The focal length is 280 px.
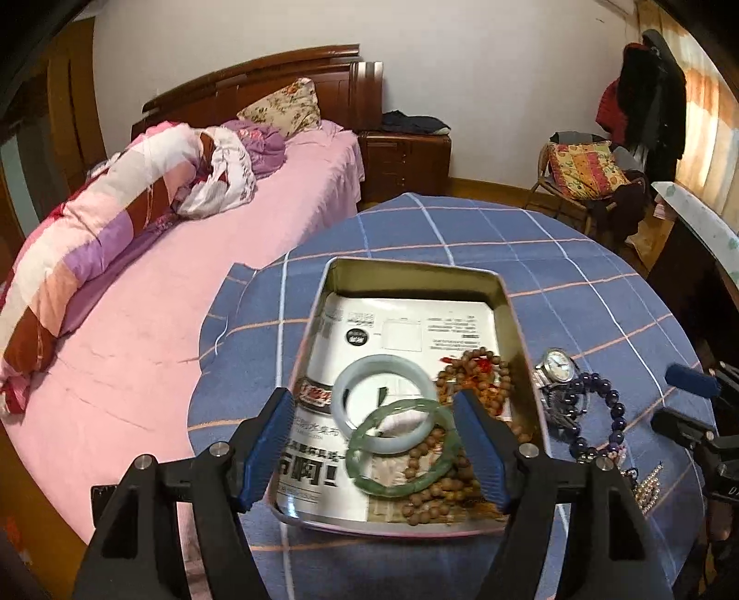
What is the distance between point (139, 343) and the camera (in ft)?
1.31

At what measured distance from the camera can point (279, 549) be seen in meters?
0.12

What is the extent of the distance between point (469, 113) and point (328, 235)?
188.8cm

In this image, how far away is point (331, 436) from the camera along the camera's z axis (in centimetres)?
17.2

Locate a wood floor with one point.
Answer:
(490, 189)

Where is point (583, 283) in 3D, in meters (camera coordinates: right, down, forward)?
(0.268, -0.045, 0.288)

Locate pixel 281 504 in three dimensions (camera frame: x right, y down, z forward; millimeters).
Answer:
(-50, 103, 128)

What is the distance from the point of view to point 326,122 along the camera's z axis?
53.22 inches

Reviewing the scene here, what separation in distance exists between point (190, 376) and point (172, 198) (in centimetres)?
63.7

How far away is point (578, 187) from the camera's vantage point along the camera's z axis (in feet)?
3.29

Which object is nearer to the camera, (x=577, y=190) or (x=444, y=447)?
(x=444, y=447)

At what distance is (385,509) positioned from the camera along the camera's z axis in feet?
0.46

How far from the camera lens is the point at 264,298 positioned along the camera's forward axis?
0.846 feet

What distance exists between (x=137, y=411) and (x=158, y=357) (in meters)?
0.10

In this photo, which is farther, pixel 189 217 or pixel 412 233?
pixel 189 217

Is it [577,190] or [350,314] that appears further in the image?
[577,190]

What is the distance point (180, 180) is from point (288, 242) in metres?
0.47

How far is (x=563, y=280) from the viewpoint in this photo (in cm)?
29.0
